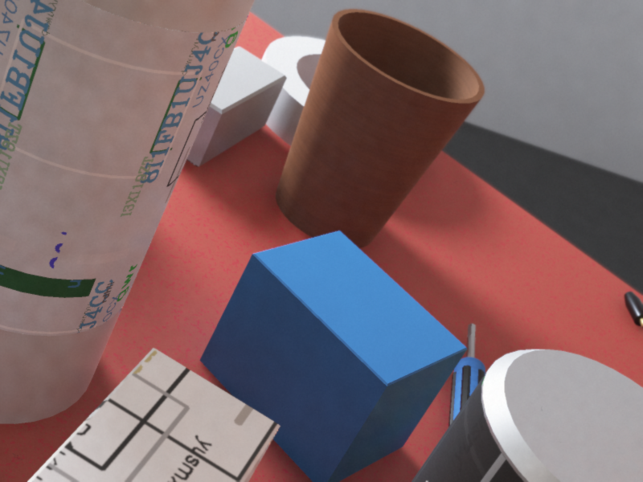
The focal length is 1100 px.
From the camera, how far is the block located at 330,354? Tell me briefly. The block located at 330,354 sits 15.0 inches from the camera.
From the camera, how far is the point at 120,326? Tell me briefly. The point at 120,326 sits 16.6 inches from the camera.
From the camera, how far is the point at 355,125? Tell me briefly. The point at 355,125 sits 19.3 inches from the camera.
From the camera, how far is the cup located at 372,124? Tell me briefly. The cup located at 372,124 sits 19.2 inches from the camera.
